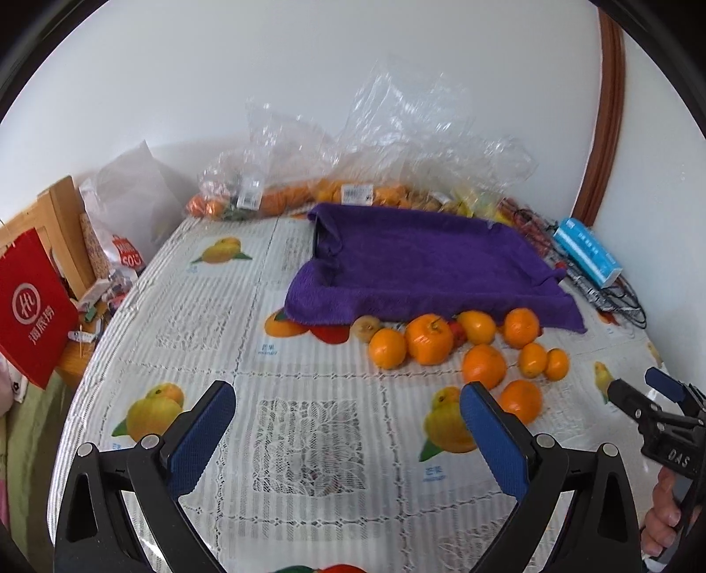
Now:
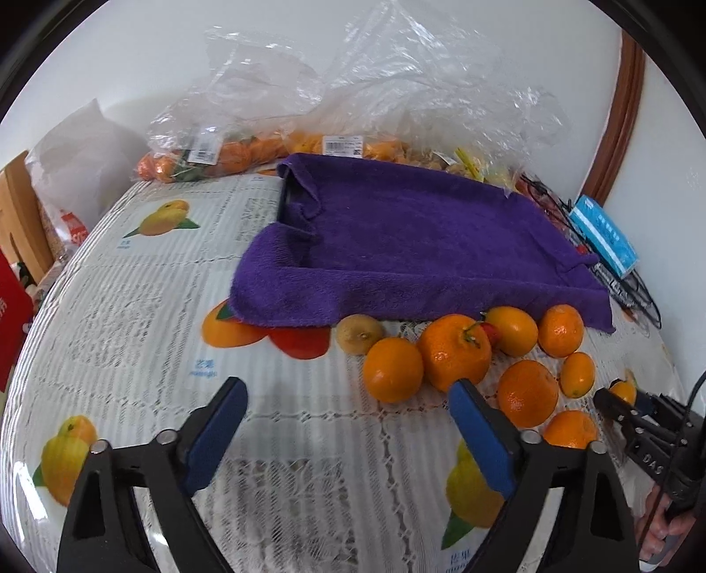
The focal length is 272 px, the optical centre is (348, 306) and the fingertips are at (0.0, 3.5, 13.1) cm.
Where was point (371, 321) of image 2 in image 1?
[375, 320]
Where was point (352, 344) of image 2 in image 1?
[362, 333]
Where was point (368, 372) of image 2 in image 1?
[372, 350]
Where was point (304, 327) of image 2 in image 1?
[333, 324]
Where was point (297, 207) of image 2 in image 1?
[325, 247]
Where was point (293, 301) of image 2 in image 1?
[326, 308]
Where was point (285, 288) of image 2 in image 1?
[321, 300]
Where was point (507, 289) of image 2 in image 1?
[471, 299]
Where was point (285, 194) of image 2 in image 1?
[316, 237]
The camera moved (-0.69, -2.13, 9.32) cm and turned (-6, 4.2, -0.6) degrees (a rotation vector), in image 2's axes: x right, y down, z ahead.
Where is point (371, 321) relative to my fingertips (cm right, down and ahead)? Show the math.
Match in image 1: (375, 320)
Lens distortion: small
With the camera's turn undone = (375, 320) rotated by (6, -4.2, 0.6) degrees = (355, 292)
Parallax in y = 292 - 321 = -29 px
Pixels from centre = 292 - 306 = -14 px
Depth = (focal length * move down - pixels from centre * move ahead) / parallax = (272 * (-2.13) - (-14) * 9.32) / (-29) = (-579.36 - (-130.48)) / (-29) = -448.88 / (-29) = 15.5 cm
Right of the camera = (x - centre x) * depth / focal length = (371 - 348) * 15.5 / 272 = 1.3 cm
Down from the camera = (y - centre y) * depth / focal length = (321 - 306) * 15.5 / 272 = 0.9 cm
From the fingertips = (right, down, depth) - fingertips = (1.3, 0.9, 15.5) - (0.0, 3.5, 13.1) = (1.3, -2.6, 2.4) cm
Between the fingers? no
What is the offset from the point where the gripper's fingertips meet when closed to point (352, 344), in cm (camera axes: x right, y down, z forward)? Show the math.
Match in image 1: (362, 333)
Lens distortion: small
With the camera's turn undone = (362, 333) rotated by (6, -4.2, 0.6) degrees = (342, 304)
Parallax in y = 304 - 344 = -40 px
Pixels from centre = 304 - 306 = -2 px
Depth = (focal length * move down - pixels from centre * move ahead) / parallax = (272 * (-2.13) - (-2) * 9.32) / (-40) = (-579.36 - (-18.64)) / (-40) = -560.72 / (-40) = 14.0 cm
Right of the camera = (x - centre x) * depth / focal length = (352 - 348) * 14.0 / 272 = 0.2 cm
Down from the camera = (y - centre y) * depth / focal length = (344 - 306) * 14.0 / 272 = 2.0 cm
From the fingertips = (right, down, depth) - fingertips = (0.2, 2.0, 14.0) - (0.0, 3.5, 13.1) = (0.2, -1.5, 0.9) cm
Between the fingers? maybe
